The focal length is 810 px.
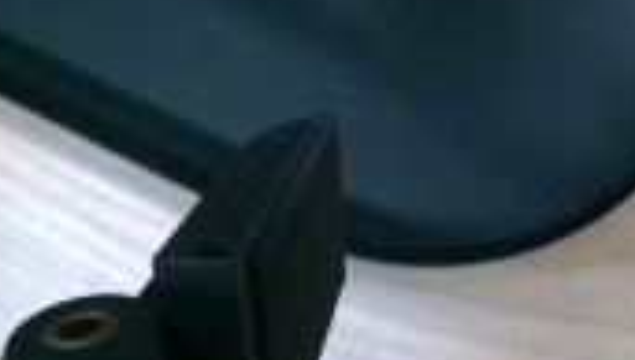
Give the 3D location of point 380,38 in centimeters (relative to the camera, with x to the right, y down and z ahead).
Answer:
(1.7, -3.7, 21.3)

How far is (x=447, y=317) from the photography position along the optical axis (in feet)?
0.69

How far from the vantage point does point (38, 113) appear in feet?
0.78

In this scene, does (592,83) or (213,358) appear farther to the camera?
(592,83)

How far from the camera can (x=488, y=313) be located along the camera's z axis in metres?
0.21

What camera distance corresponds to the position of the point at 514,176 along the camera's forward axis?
0.670ft

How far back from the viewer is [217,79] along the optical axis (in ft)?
0.74

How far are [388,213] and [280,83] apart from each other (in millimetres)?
45

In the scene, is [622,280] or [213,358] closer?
[213,358]

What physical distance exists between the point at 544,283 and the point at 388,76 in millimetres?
68

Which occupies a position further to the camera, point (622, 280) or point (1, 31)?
point (1, 31)

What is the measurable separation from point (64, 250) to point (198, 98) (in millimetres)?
55

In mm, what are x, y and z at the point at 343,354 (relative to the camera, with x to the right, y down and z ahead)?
(8, 45, 216)

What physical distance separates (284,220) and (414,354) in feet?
0.45

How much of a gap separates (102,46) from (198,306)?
0.562 feet

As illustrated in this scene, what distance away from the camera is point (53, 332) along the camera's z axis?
0.248 feet

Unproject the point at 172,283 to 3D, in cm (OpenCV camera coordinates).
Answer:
(-1.2, 0.9, 7.6)

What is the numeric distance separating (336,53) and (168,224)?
0.06 meters

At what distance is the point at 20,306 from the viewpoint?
0.24 metres

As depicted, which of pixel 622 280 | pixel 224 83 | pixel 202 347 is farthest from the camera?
pixel 224 83

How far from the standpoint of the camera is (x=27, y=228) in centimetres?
23.9

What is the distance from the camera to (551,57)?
0.20 meters

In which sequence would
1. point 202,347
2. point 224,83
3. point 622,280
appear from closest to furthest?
1. point 202,347
2. point 622,280
3. point 224,83
